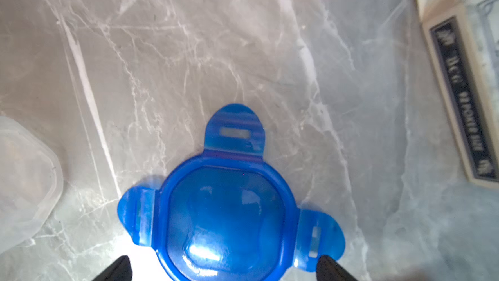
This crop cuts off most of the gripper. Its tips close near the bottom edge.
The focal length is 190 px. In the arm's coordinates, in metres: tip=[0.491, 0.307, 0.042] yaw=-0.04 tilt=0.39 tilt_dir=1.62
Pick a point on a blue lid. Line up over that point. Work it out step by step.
Blue lid: at (227, 224)
Going straight down, the gripper lands at: (226, 244)
Gap right in the image ~ 0.001 m
Gap up in the image ~ 0.012 m
Image right, in the arm's axes = (cos(yaw), sin(yaw)) = (cos(-0.04), sin(-0.04)) = (0.999, -0.040)
Image up, in the arm's axes = (-sin(yaw), cos(yaw)) = (0.040, 0.999)
Move = gap right * image right + gap up * image up = 0.001 * (0.999, -0.040) + 0.012 * (0.040, 0.999) = (0.001, 0.012) m
Goal = tip + move = (0.491, 0.307) + (0.001, 0.012) = (0.492, 0.319) m
Length of the move = sqrt(0.001**2 + 0.012**2) = 0.012 m
Lined up before moving (within 0.02 m)? 0.012 < 0.02, so yes
